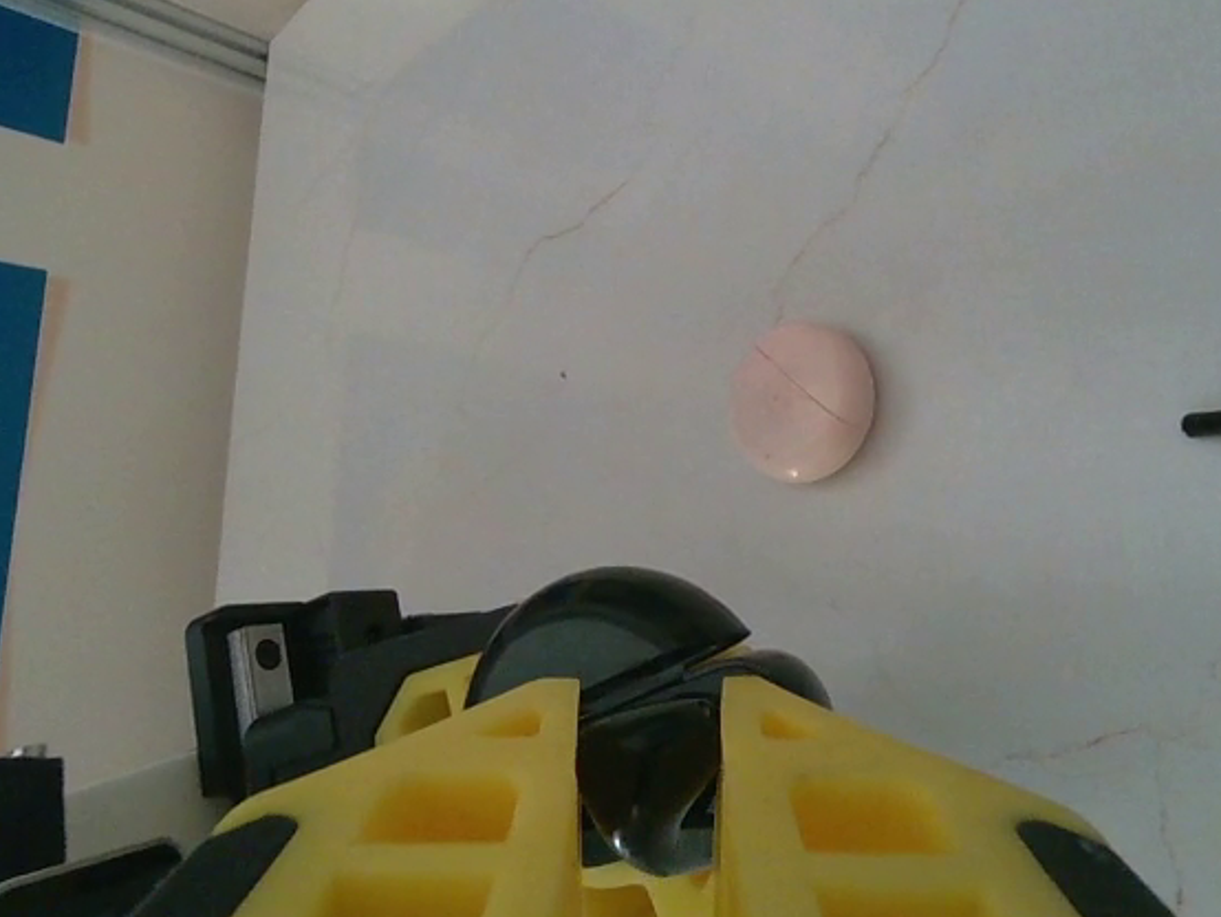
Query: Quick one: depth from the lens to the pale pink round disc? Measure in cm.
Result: 25.4 cm.
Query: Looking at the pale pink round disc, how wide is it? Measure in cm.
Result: 4.6 cm.
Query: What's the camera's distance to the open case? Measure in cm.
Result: 11.3 cm.
